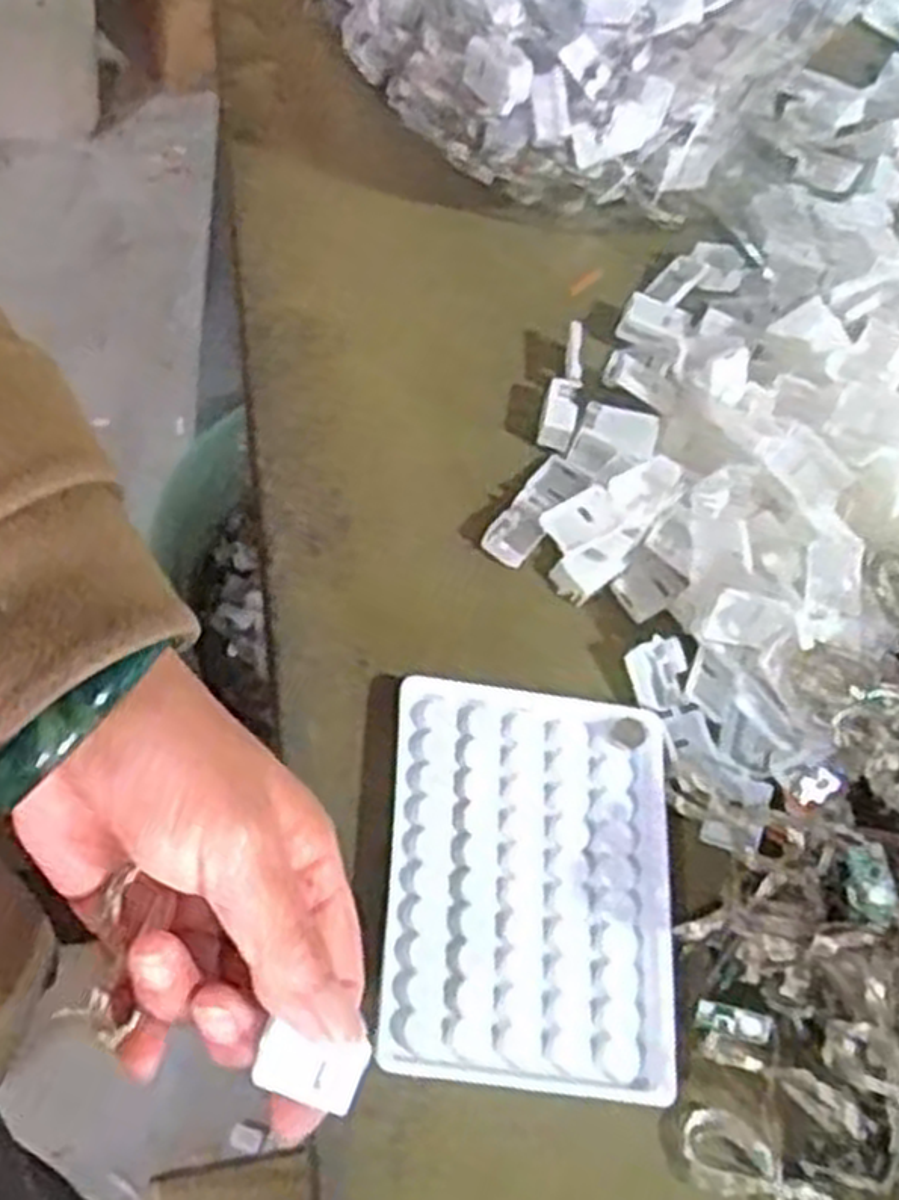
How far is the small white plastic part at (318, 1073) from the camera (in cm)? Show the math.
Endpoints: (256, 1050), (362, 1081)
True span: about 2.8 cm
Span in pixels = sqrt((362 - 256)^2 + (1081 - 1050)^2) = 110 px
Focal length: about 1140 px
Distance = focal length * true span / span in pixels = 1140 * 2.8 / 110 = 29.0 cm
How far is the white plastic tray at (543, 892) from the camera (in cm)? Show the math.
Endpoints: (530, 691), (530, 1092)
True span: about 13.3 cm
Span in pixels = 1092 - 691 = 401 px
Distance = focal length * true span / span in pixels = 1140 * 13.3 / 401 = 37.8 cm
